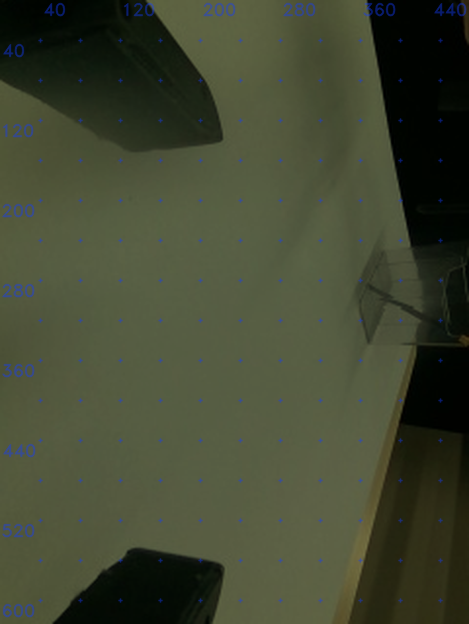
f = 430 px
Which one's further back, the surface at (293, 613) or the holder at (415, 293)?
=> The holder at (415, 293).
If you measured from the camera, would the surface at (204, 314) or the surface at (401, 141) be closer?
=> The surface at (204, 314).
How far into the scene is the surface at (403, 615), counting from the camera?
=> Approximately 127.1 centimetres.
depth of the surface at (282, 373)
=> Approximately 32.2 centimetres.
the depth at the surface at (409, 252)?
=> Approximately 50.6 centimetres.
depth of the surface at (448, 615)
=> Approximately 122.7 centimetres.
